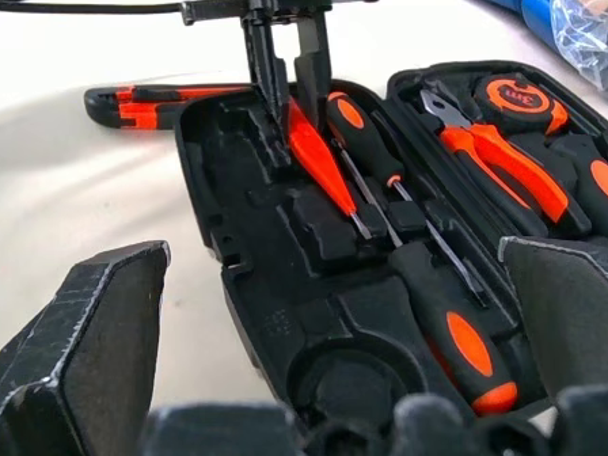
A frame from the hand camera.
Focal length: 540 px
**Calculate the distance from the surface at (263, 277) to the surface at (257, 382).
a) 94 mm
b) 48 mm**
b) 48 mm

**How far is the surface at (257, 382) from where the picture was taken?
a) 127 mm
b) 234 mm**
b) 234 mm

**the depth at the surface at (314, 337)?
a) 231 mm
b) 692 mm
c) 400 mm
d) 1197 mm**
a) 231 mm

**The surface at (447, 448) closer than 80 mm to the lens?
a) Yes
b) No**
a) Yes

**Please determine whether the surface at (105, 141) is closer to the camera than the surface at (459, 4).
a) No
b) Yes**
b) Yes

